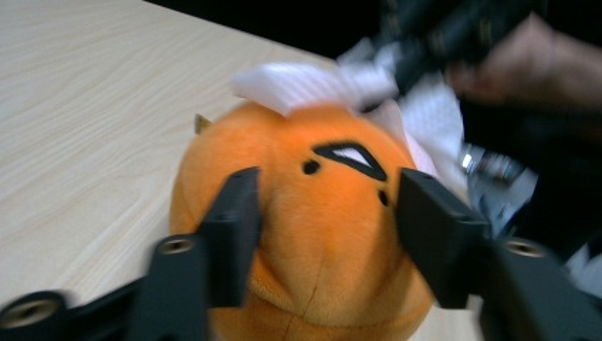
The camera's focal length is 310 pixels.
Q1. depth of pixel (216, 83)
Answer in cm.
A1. Close to 32.6 centimeters.

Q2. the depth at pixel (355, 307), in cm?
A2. Pixel (355, 307) sits about 8.4 centimeters away.

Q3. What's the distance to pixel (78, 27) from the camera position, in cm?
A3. The depth is 35.6 centimeters.

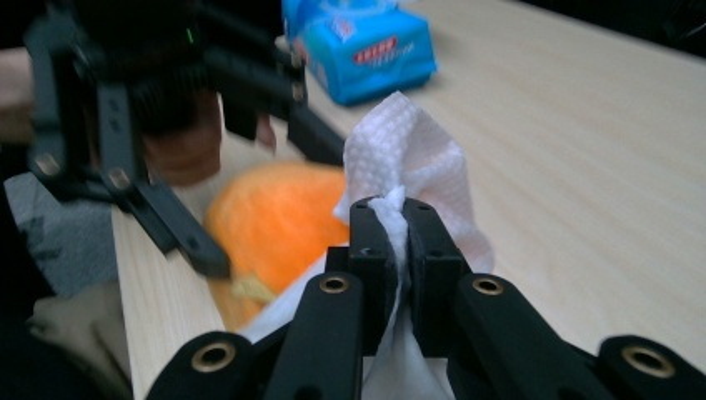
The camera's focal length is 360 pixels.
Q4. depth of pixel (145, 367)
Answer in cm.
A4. Close to 20.3 centimeters.

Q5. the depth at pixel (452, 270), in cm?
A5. Pixel (452, 270) sits about 7.4 centimeters away.

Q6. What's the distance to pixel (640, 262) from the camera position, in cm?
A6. The depth is 22.9 centimeters.

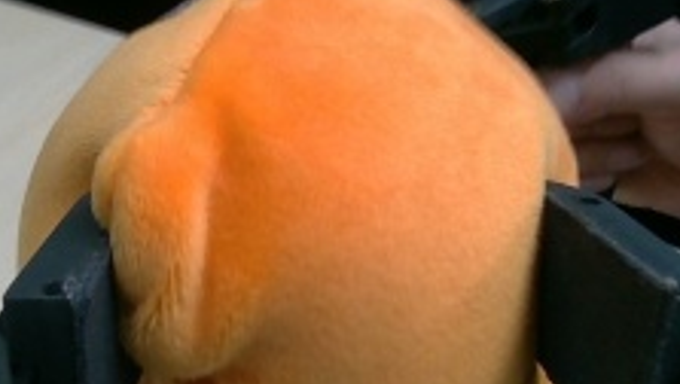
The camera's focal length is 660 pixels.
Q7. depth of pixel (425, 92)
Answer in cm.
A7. Close to 8.9 centimeters.

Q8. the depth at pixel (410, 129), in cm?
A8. Pixel (410, 129) sits about 8.6 centimeters away.

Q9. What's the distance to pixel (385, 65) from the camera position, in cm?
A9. The depth is 8.9 centimeters.

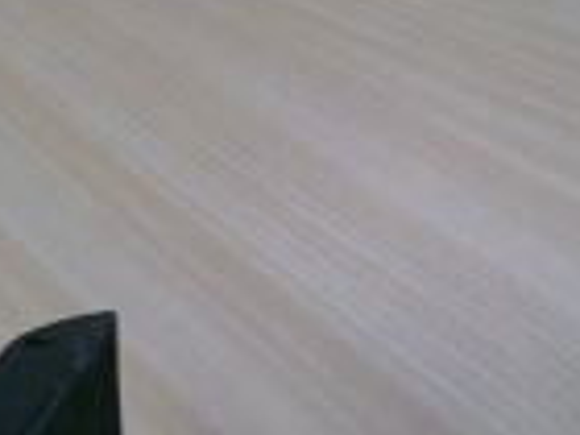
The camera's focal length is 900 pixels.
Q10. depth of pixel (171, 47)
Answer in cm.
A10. Close to 22.9 centimeters.

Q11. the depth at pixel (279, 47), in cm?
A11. Pixel (279, 47) sits about 22.0 centimeters away.

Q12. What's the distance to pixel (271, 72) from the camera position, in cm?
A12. The depth is 21.5 centimeters.

